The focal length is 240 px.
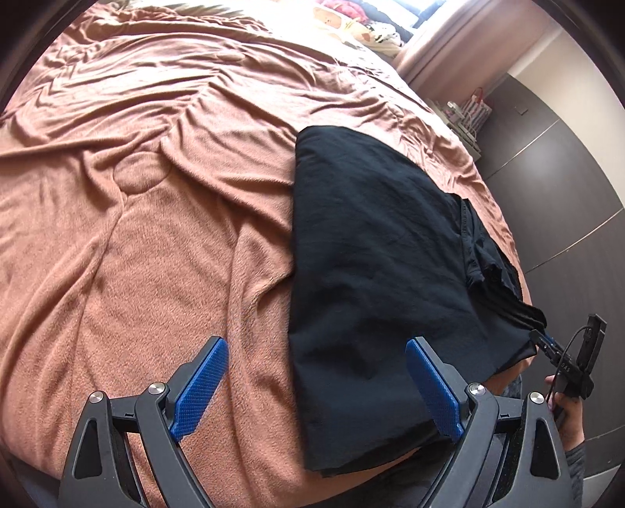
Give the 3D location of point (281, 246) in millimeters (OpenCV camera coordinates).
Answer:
(-25, -18, 179)

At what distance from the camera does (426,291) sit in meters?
0.200

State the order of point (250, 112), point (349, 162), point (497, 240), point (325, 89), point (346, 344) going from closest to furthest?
1. point (346, 344)
2. point (349, 162)
3. point (250, 112)
4. point (325, 89)
5. point (497, 240)

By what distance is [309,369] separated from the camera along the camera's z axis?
138mm

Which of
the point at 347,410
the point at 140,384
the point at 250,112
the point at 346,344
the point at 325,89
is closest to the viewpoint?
the point at 140,384

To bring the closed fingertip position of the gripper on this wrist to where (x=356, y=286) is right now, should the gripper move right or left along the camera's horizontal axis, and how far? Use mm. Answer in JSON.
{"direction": "right", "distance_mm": 30}

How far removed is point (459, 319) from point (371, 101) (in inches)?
18.34

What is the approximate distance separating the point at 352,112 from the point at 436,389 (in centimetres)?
45.7

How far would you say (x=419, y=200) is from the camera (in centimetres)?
23.3

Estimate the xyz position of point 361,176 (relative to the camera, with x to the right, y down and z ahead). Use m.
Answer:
(0.043, -0.085, 0.202)

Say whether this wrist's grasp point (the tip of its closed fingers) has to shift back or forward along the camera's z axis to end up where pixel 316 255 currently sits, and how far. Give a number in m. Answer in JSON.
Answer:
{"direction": "forward", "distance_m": 0.035}

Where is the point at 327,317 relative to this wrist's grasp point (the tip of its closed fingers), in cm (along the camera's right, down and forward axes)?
(0.8, -0.4, 2.2)

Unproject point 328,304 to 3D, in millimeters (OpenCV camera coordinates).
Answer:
(9, 23, 157)

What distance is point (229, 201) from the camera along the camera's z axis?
171 mm

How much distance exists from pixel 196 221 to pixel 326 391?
147mm

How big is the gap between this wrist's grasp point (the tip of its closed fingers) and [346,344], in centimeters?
3.3

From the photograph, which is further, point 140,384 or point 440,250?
point 440,250

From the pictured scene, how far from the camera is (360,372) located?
14.9 centimetres

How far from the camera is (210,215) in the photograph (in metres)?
0.164

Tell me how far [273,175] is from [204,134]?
0.089 metres

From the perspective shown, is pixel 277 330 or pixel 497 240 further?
pixel 497 240

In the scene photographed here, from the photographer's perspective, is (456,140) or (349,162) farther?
(456,140)

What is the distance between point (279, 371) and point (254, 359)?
0.056 ft

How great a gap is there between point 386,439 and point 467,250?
0.251 meters

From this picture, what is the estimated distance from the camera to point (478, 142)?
4.108ft

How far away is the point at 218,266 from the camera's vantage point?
15.1 cm

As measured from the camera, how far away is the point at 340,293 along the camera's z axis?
0.532 ft
